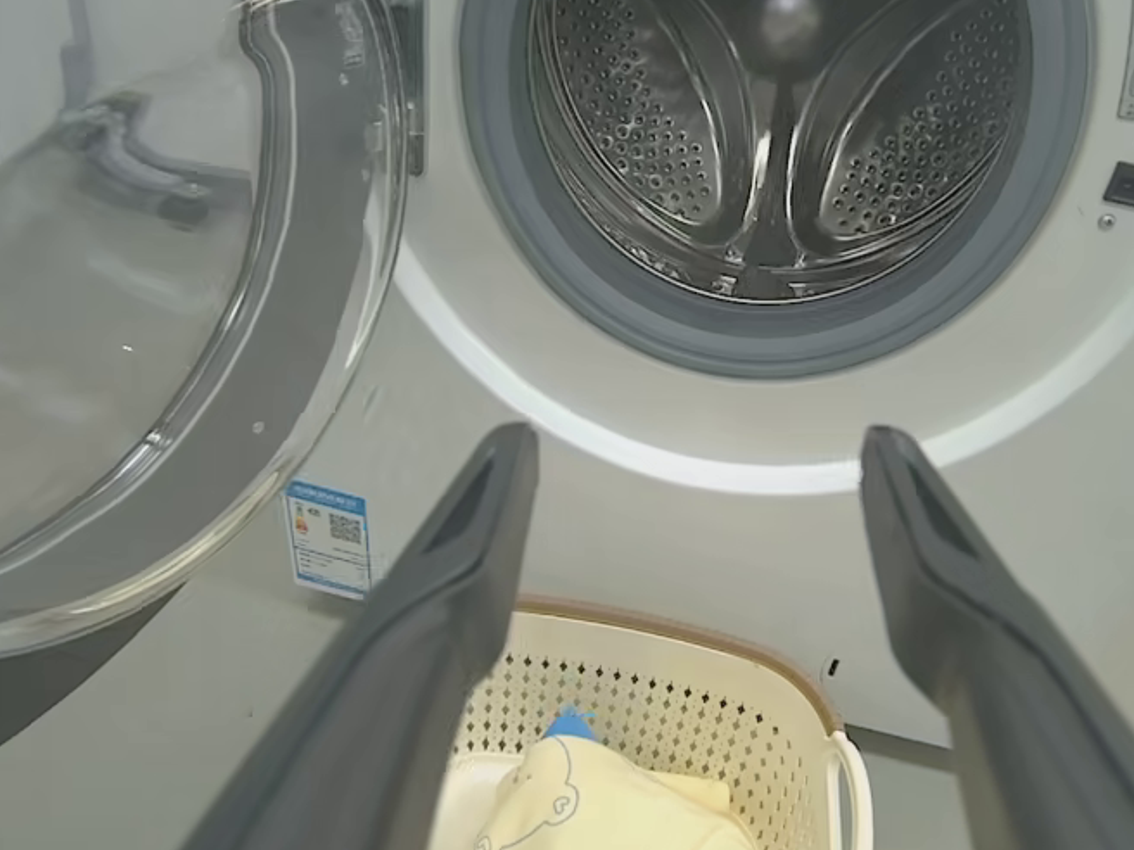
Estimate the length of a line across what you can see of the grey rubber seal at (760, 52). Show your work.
True size ~ 32.0 cm
Opposite edges: (460, 52), (1089, 52)
Apparent size = 1089 - 460 = 629 px
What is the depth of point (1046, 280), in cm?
46.4
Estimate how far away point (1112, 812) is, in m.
0.06
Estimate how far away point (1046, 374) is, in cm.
48.4
